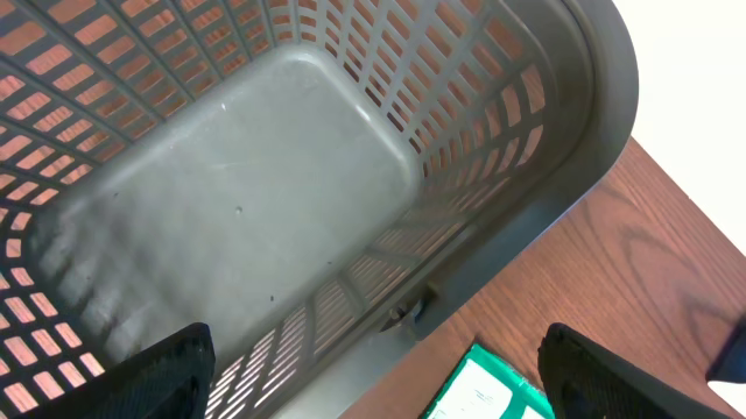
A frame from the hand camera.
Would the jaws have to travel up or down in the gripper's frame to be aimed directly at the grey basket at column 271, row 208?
Down
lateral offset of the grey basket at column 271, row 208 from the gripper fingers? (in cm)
Left 11.1 centimetres
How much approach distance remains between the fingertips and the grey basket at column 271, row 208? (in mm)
Roughly 289 millimetres
